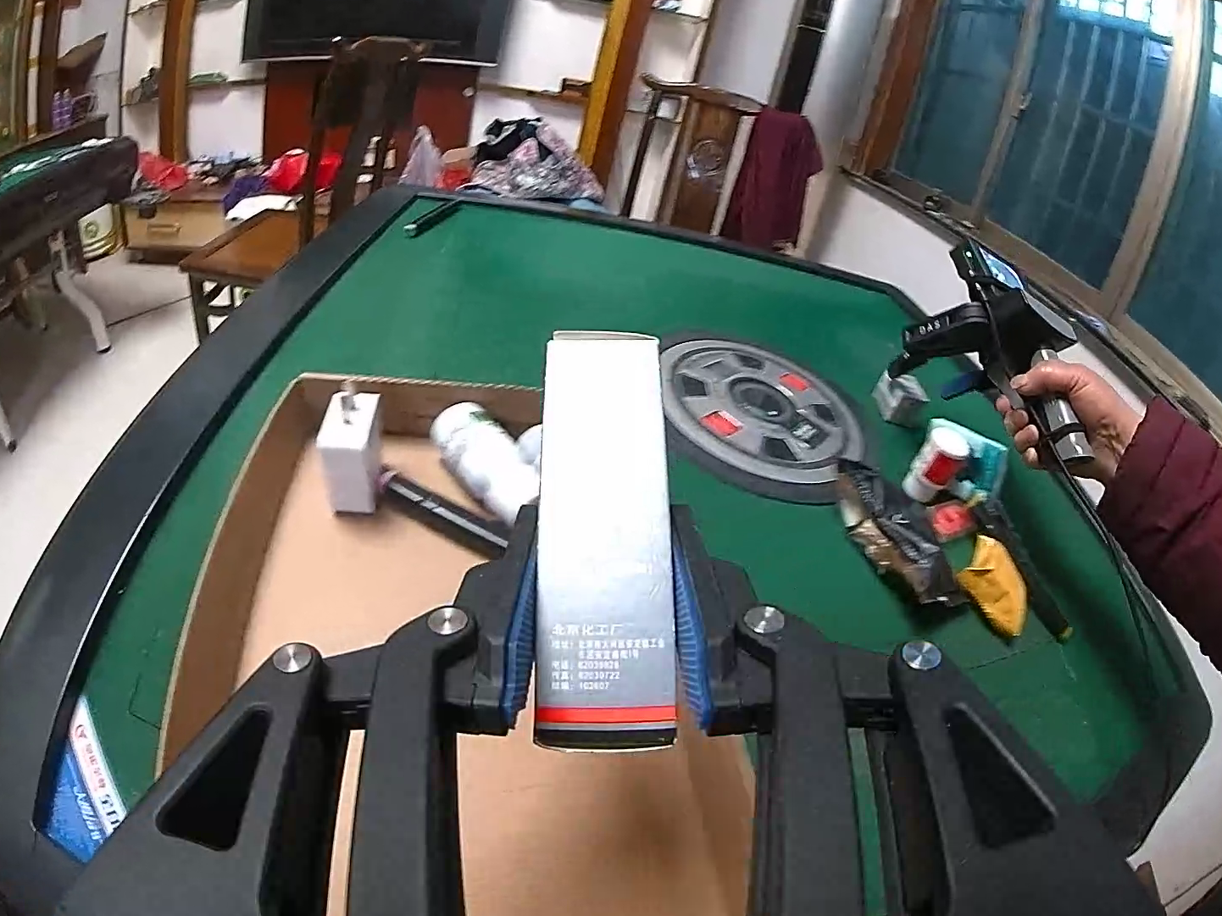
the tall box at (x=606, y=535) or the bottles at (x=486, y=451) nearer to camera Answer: The tall box.
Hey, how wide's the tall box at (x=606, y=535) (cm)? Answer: Approx. 2.7 centimetres.
